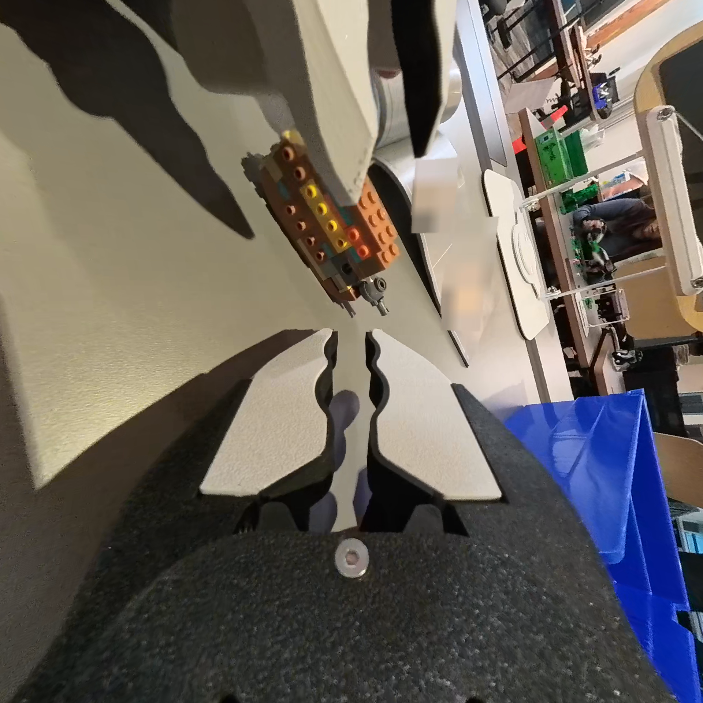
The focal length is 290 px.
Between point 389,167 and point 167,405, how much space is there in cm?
19.0

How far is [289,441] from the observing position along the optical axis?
75 mm

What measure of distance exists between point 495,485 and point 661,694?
0.107 ft

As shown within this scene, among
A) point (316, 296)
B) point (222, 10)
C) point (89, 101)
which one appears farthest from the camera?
point (316, 296)

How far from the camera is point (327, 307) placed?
0.531 feet

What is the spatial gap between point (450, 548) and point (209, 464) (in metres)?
0.054

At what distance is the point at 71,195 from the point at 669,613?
1.683 feet

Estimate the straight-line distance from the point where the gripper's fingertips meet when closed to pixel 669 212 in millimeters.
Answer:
445

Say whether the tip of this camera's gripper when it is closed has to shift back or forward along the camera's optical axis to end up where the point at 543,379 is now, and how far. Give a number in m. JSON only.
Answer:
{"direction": "forward", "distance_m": 0.275}

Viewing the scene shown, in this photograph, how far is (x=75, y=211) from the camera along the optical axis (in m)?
0.094

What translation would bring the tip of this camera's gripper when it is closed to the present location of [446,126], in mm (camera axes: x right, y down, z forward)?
(101, -231, 168)

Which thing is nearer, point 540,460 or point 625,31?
point 540,460

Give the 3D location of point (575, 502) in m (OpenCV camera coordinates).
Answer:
(0.097, 0.066, 0.128)

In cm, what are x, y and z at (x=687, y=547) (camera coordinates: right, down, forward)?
(482.7, 281.4, 423.3)

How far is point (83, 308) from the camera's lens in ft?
0.302

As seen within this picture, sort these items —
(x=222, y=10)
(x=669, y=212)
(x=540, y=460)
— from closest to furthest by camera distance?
(x=222, y=10) → (x=540, y=460) → (x=669, y=212)

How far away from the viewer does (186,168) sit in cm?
12.0

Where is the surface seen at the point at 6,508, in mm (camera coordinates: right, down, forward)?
(-89, 40, 76)

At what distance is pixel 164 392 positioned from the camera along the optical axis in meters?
0.104

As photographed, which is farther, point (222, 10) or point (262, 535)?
point (222, 10)

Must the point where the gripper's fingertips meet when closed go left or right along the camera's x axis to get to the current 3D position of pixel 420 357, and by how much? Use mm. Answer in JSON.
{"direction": "right", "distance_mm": 26}

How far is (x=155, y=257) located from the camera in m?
0.108

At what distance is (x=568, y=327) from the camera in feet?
4.828

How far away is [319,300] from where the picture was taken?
0.158 metres

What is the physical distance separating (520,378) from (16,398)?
40.4cm

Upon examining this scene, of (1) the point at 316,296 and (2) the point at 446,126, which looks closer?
(1) the point at 316,296

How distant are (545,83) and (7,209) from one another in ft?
14.505
